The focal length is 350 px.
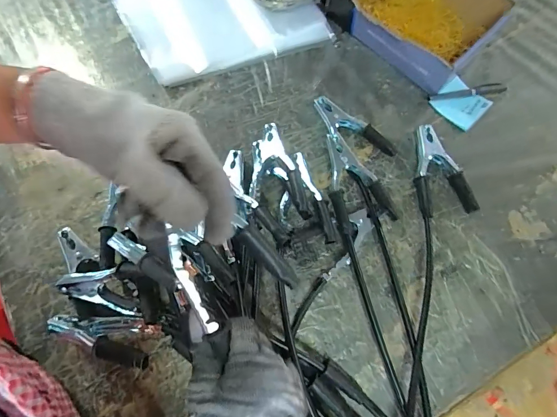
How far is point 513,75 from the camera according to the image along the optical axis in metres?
0.589

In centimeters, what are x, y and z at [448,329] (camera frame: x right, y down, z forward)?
(22.6, 16.1, 46.1)

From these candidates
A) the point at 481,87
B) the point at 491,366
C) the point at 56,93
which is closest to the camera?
the point at 56,93

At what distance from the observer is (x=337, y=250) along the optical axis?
1.611ft

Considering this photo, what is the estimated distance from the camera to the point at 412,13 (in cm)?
60.3

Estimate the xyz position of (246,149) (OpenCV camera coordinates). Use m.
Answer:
(-0.048, -0.090, 0.531)

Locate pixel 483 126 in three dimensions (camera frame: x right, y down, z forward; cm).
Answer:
(32.7, -13.1, 55.2)

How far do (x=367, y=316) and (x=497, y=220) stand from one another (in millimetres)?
243

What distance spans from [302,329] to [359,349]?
0.078 meters

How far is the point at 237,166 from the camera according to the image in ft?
1.679

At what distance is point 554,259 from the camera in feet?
1.620

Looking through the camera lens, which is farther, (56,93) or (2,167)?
(2,167)

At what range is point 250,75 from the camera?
0.580m

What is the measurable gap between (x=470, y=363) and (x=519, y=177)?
0.284 meters

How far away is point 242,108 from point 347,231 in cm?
26.6

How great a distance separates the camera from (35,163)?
20.78 inches

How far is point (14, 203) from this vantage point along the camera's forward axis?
50.2 cm

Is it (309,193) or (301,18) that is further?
(301,18)

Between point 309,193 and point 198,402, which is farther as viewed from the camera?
point 309,193

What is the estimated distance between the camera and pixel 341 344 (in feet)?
1.479

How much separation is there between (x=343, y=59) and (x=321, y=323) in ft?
1.420

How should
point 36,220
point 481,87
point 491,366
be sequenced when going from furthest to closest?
point 481,87 → point 36,220 → point 491,366

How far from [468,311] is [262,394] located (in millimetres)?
362
